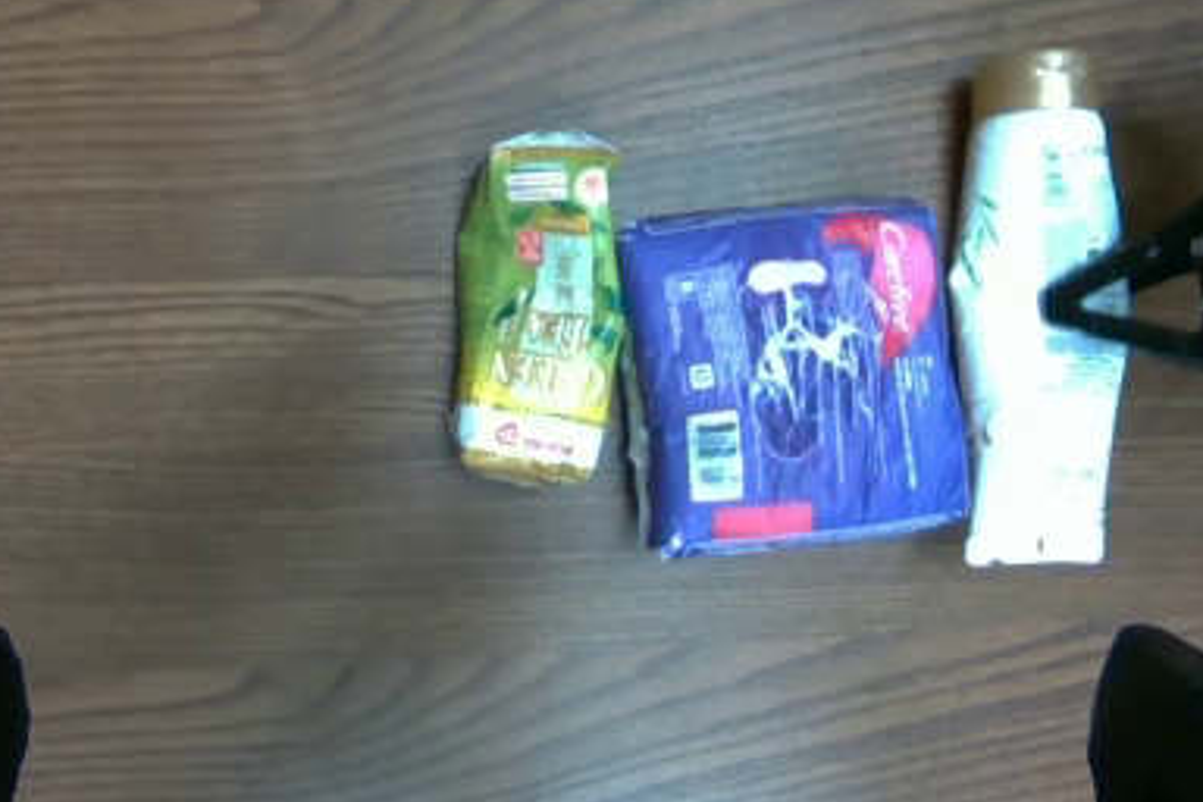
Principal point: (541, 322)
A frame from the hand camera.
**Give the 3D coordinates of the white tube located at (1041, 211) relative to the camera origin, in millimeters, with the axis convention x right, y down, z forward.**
(203, -45, 408)

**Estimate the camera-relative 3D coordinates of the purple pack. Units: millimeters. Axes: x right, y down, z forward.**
(96, 46, 377)

